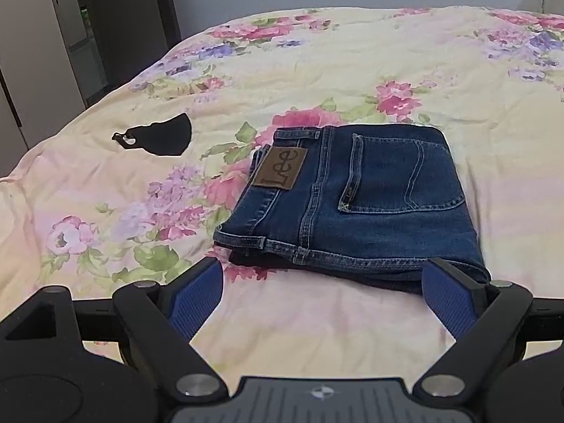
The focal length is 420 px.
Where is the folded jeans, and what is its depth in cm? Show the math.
Location: (359, 205)
Endpoints: (233, 209), (467, 209)
Span in the image = 467 - 233 = 234 px
True span ≈ 26.3 cm
Distance = focal length * true span / span in the image = 420 * 26.3 / 234 = 47.2 cm
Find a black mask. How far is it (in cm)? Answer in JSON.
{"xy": [161, 136], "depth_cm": 69.3}
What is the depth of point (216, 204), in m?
0.52
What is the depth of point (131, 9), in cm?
239.9
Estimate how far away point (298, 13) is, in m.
1.31
